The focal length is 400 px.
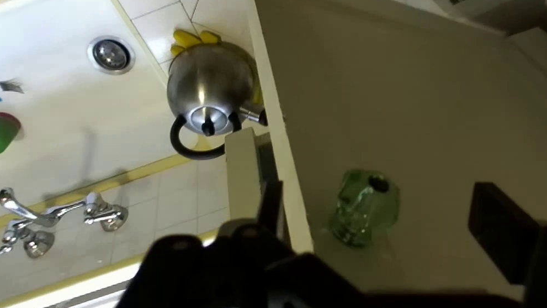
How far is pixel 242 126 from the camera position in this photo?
0.89m

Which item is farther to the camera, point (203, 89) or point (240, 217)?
point (203, 89)

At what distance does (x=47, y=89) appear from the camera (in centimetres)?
112.2

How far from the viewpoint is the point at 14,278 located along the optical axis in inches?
41.57

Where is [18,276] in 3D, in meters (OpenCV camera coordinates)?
(-0.634, 0.307, 1.054)

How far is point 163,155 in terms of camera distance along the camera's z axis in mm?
1127

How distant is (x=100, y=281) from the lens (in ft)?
3.13

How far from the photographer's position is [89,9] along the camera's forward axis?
3.255ft

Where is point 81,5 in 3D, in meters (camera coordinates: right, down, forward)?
(-0.445, -0.347, 0.983)

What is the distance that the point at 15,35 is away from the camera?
1.01 metres

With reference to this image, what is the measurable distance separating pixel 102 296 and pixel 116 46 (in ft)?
1.99

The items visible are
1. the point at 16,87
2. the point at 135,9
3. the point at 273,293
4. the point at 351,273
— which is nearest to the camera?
the point at 273,293

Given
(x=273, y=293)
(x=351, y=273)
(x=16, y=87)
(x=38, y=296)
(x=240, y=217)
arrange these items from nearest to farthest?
1. (x=273, y=293)
2. (x=351, y=273)
3. (x=240, y=217)
4. (x=38, y=296)
5. (x=16, y=87)

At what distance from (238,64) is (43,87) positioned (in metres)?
0.58

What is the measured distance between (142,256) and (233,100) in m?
0.42

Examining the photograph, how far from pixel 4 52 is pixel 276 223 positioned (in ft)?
3.76

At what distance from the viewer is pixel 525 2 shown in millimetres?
586

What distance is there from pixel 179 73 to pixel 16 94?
0.53 meters

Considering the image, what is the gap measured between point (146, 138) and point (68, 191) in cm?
25.5

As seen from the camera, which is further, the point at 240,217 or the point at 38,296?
the point at 38,296

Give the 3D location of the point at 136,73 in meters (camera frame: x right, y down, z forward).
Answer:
(-0.370, -0.217, 1.129)

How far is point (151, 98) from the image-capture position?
118.0 cm

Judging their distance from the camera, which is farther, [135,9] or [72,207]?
[72,207]
